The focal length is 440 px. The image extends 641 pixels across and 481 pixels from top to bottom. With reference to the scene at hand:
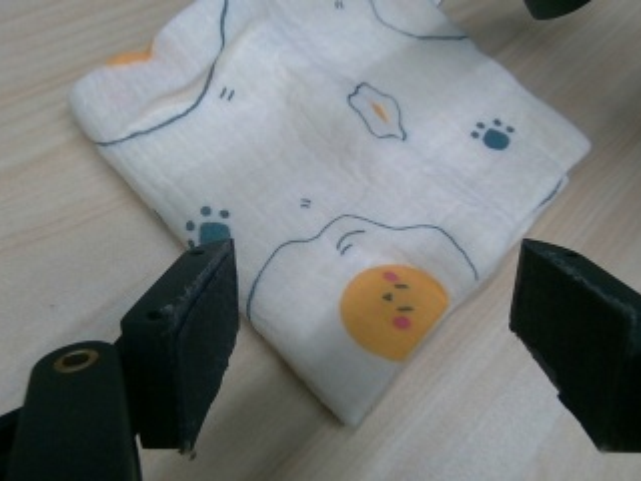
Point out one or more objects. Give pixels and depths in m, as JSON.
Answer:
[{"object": "folded cloth", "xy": [335, 189], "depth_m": 0.151}]

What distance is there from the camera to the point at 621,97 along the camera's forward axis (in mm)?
217

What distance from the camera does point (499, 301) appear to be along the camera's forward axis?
6.21 inches

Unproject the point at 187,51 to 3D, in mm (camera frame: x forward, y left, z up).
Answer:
(154, 47, 66)

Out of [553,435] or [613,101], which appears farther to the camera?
[613,101]

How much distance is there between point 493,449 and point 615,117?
17.4 cm

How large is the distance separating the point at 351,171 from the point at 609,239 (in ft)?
0.38

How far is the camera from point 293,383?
134 millimetres

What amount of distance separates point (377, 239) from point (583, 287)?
3.00 inches

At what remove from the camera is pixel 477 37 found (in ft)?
0.71

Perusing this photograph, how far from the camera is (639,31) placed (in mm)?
242

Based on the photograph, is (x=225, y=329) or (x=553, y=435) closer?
(x=225, y=329)

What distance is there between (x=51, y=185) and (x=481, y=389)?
0.522ft

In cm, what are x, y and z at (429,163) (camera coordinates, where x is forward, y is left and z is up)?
(15.8, -4.0, 2.8)

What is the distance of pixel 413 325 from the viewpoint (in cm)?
13.7

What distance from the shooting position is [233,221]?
137mm

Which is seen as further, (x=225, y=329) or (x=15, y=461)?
(x=225, y=329)

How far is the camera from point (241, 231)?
0.448ft
